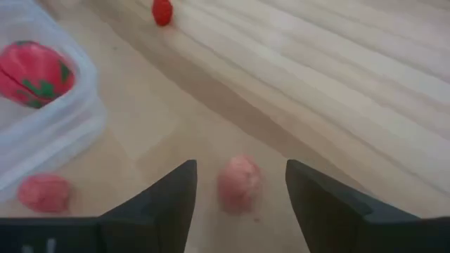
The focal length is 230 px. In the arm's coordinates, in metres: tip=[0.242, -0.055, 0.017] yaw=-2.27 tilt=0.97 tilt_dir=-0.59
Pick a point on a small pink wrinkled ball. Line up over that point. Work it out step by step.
Small pink wrinkled ball: pixel (44, 188)
Going straight down, the gripper lands at: (249, 188)
Gap right in the image ≈ -0.119 m
Gap up in the image ≈ -0.001 m
Image right, in the arm's axes = (cos(yaw), sin(yaw)) = (cos(-2.27), sin(-2.27)) = (-0.644, -0.765)
Image up, in the arm's axes = (-sin(yaw), cos(yaw)) = (0.765, -0.644)
Move = gap right * image right + gap up * image up = -0.119 * (-0.644, -0.765) + (-0.001) * (0.765, -0.644) = (0.076, 0.092) m
Goal = tip + move = (0.242, -0.055) + (0.076, 0.092) = (0.318, 0.037) m
Distance to move = sqrt(0.076^2 + 0.092^2) = 0.119 m
Already lined up (within 0.02 m)? 0.119 >= 0.02, so no
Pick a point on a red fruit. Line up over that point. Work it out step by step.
Red fruit: pixel (36, 74)
Going straight down, the gripper lands at: (249, 188)
Gap right in the image ≈ -0.146 m
Gap up in the image ≈ 0.077 m
Image right, in the arm's axes = (cos(yaw), sin(yaw)) = (cos(-2.27), sin(-2.27)) = (-0.644, -0.765)
Image up, in the arm's axes = (-sin(yaw), cos(yaw)) = (0.765, -0.644)
Move = gap right * image right + gap up * image up = -0.146 * (-0.644, -0.765) + 0.077 * (0.765, -0.644) = (0.153, 0.062) m
Goal = tip + move = (0.242, -0.055) + (0.153, 0.062) = (0.395, 0.007) m
Distance to move = sqrt(0.153^2 + 0.062^2) = 0.165 m
Already lined up (within 0.02 m)? 0.165 >= 0.02, so no
